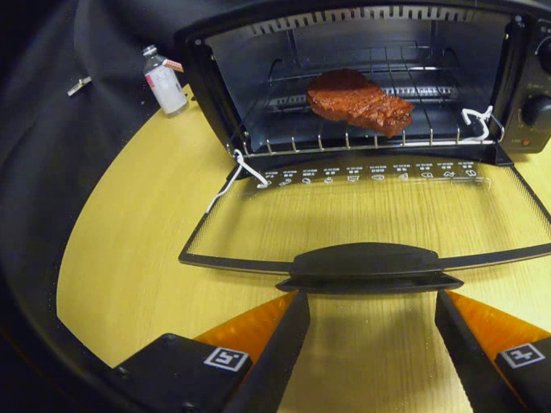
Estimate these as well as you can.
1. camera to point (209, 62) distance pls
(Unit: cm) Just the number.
17.8
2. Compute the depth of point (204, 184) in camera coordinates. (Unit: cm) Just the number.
32.6
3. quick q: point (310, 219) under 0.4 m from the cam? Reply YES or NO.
YES
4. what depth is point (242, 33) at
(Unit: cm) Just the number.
15.1
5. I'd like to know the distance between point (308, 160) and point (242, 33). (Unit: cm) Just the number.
15.2
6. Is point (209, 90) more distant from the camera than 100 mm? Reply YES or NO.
YES
